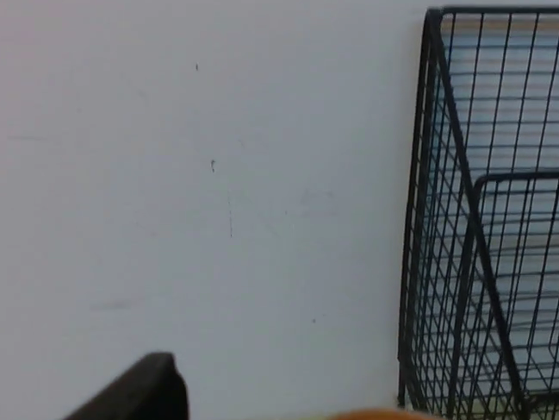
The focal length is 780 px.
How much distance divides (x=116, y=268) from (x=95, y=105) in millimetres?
84

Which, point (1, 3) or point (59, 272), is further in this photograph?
point (59, 272)

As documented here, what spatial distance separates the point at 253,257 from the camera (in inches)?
15.64

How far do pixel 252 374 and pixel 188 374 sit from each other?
0.113ft

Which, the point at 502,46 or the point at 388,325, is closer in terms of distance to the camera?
the point at 502,46

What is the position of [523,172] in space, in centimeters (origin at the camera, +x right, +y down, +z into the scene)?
(11.4, -1.8, 35.4)

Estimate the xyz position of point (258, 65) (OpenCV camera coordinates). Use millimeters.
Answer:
(-9, -64, 350)

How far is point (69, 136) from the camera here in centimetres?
36.0

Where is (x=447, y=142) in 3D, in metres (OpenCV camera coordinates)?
(0.074, -0.030, 0.339)

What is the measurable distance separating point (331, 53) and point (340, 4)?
0.071ft

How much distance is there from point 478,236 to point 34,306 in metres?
0.228

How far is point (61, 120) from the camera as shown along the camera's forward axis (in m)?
0.357

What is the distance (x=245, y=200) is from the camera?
0.381 metres

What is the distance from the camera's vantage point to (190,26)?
1.116 ft

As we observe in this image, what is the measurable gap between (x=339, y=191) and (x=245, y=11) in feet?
0.323

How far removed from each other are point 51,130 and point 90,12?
56 mm

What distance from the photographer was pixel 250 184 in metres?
0.378

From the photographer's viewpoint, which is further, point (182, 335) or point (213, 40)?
point (182, 335)

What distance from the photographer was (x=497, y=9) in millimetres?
336

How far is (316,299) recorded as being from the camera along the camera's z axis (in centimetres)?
41.3

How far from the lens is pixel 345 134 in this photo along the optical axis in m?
0.369
